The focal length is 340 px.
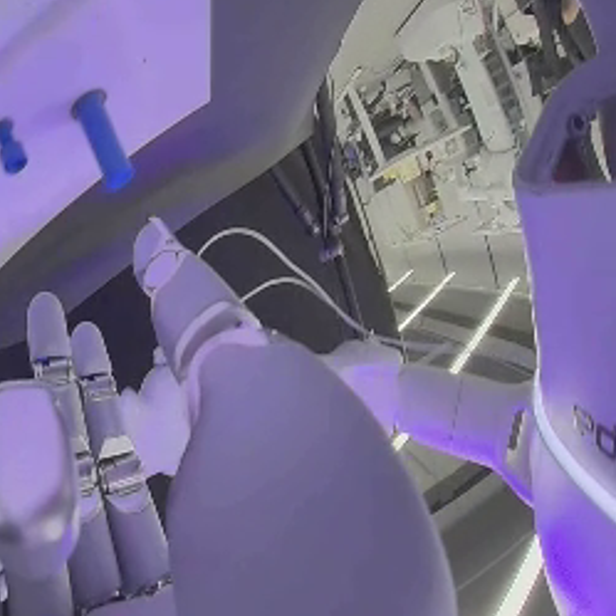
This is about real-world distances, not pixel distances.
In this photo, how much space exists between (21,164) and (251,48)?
0.182m

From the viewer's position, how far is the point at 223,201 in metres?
0.671

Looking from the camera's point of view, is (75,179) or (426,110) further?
(426,110)

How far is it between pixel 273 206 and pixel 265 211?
0.063 ft

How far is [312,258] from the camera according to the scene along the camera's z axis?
0.754 m

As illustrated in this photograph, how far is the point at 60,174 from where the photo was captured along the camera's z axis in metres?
0.184

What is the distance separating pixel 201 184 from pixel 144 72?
31.6 cm

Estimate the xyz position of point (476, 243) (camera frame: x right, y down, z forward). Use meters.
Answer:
(2.036, -0.659, 3.970)

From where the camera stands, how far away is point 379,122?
358.9 cm

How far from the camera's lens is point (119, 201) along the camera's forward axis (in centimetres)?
31.8

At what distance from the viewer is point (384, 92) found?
3571mm

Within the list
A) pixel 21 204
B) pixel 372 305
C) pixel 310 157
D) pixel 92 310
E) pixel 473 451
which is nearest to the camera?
pixel 21 204

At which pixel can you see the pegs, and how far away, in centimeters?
[102,139], 14.2 centimeters

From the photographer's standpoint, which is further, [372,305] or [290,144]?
[372,305]

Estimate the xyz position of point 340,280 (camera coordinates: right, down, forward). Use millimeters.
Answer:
(72, -49, 772)

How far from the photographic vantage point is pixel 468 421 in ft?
1.354

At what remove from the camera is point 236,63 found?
0.784 ft

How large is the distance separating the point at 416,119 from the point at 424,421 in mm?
3796
